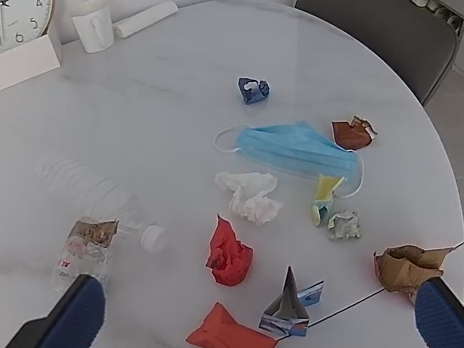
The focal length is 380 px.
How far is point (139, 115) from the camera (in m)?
0.609
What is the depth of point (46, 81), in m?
0.697
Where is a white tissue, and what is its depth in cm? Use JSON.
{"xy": [250, 202], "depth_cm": 45.7}
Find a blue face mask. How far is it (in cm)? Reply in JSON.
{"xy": [295, 148], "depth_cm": 49.7}
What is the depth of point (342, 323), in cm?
38.8
